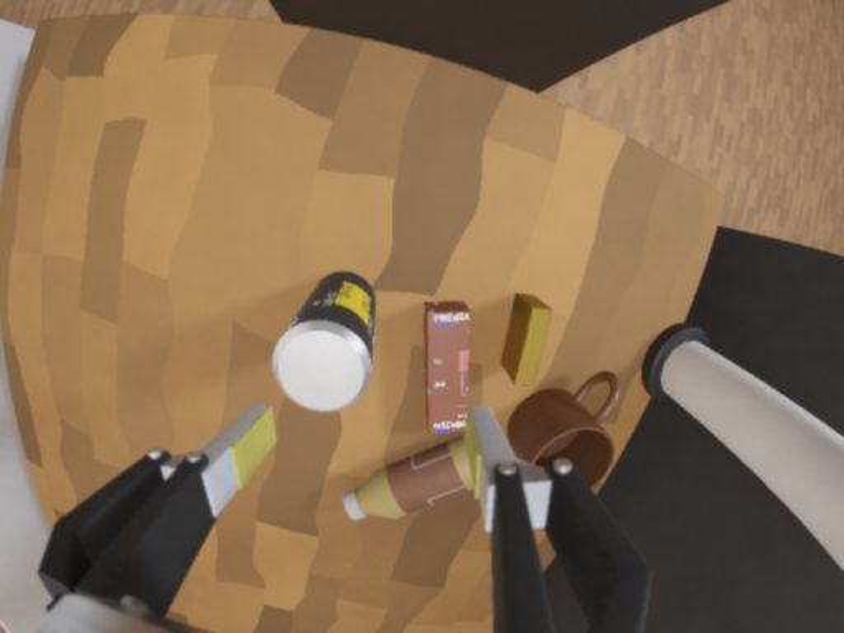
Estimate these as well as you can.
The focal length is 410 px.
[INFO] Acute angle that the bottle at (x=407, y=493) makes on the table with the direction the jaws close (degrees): 23
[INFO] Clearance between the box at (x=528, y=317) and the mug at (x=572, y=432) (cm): 3.7
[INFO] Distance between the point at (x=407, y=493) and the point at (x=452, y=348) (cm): 13.8
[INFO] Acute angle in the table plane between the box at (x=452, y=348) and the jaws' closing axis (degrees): 90
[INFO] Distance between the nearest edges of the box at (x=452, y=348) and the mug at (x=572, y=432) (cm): 4.9
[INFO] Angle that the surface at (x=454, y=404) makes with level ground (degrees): 0
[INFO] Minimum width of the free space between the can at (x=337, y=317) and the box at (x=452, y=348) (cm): 3.9
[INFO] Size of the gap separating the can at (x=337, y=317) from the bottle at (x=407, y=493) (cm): 12.6
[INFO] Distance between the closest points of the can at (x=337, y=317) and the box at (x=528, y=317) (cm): 11.5
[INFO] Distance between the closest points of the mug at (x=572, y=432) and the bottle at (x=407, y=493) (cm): 3.7
